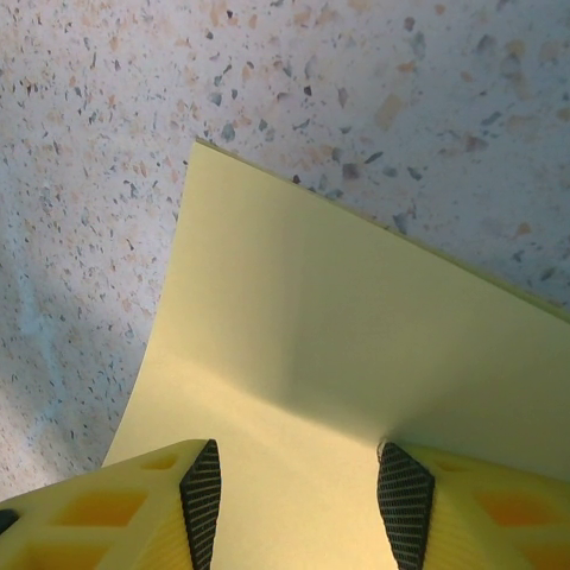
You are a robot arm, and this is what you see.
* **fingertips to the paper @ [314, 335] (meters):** 0.026
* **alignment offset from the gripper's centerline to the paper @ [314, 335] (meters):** 0.001 to the right, then 0.023 up
